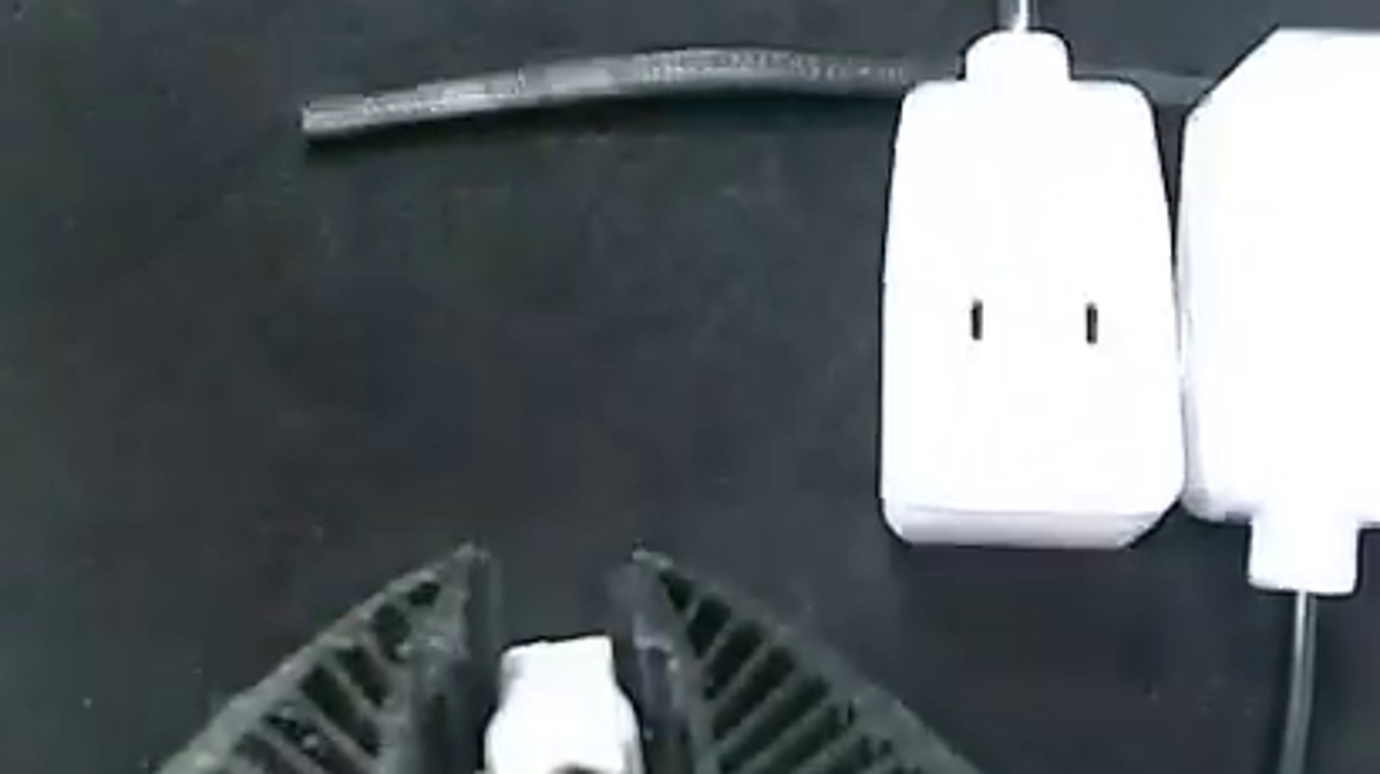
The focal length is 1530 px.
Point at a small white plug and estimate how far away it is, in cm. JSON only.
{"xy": [1028, 267], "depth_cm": 16.1}
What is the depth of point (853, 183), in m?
0.187
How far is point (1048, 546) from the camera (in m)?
0.175
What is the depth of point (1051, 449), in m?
0.156
